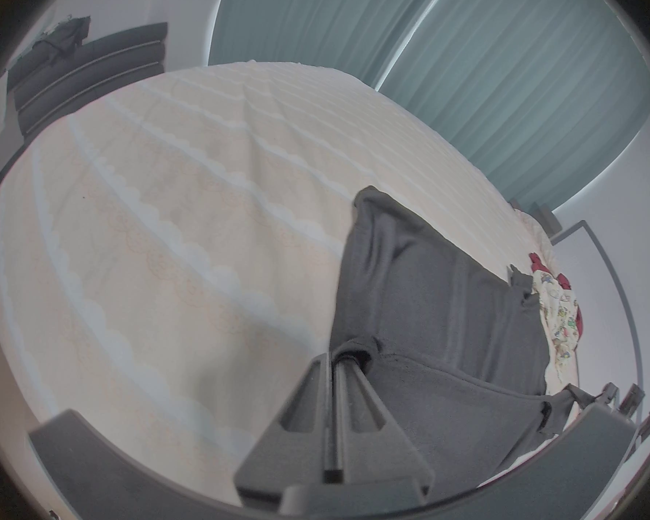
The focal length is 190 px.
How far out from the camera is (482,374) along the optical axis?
0.501 ft

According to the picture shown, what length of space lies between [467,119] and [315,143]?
4.698ft

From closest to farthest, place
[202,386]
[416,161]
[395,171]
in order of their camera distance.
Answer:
[202,386] < [395,171] < [416,161]

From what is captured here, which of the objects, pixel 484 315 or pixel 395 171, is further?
pixel 395 171

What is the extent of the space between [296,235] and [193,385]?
12.6 cm

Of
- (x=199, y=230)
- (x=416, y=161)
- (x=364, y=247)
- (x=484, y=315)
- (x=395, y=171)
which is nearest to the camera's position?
(x=199, y=230)

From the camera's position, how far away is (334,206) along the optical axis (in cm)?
18.9

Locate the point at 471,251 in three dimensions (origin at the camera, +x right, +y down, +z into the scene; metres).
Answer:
(0.254, -0.014, 0.277)

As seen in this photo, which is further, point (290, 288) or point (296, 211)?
point (296, 211)

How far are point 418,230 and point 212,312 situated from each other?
222mm

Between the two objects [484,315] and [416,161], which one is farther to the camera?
[416,161]

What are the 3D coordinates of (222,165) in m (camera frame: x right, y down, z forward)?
(-0.101, -0.092, 0.161)

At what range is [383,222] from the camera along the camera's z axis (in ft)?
0.619

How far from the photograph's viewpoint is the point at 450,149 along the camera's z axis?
0.747m

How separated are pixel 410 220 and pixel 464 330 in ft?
0.459

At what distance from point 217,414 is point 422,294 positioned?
0.619 feet

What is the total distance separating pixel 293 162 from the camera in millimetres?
200

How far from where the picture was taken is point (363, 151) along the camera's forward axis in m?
0.284

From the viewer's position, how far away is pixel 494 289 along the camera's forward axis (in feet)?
0.791

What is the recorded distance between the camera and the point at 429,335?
15.0 cm

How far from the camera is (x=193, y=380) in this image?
82 mm

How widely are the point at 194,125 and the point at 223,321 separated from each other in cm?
23.7

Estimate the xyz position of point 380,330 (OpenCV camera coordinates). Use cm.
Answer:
(4.2, 5.4, 13.6)
